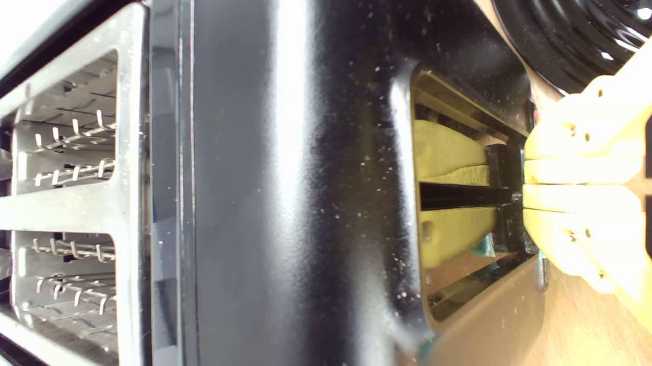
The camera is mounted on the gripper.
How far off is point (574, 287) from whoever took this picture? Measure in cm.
24.6 cm
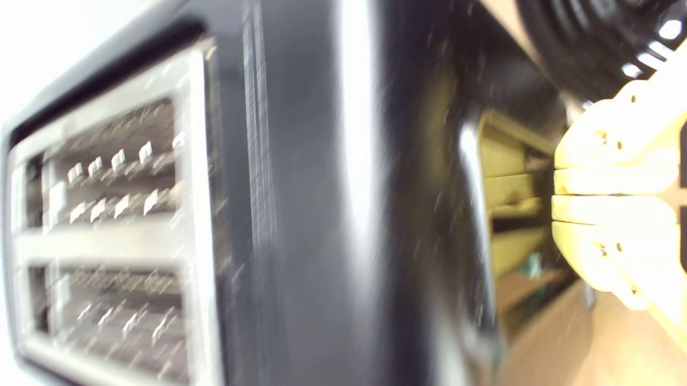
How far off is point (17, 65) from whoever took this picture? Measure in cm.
47.5 cm
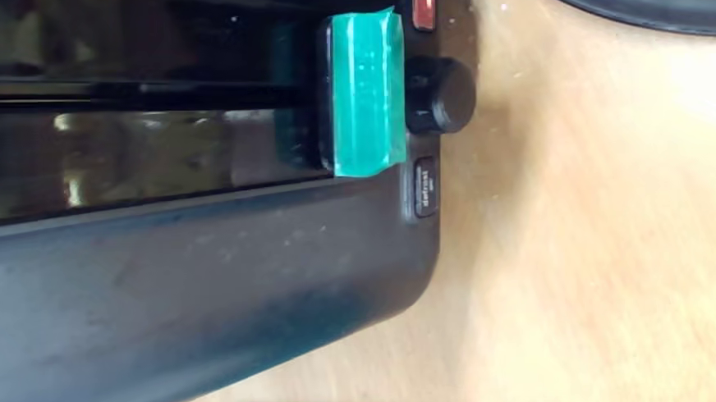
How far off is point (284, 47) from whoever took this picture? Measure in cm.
23.9 cm
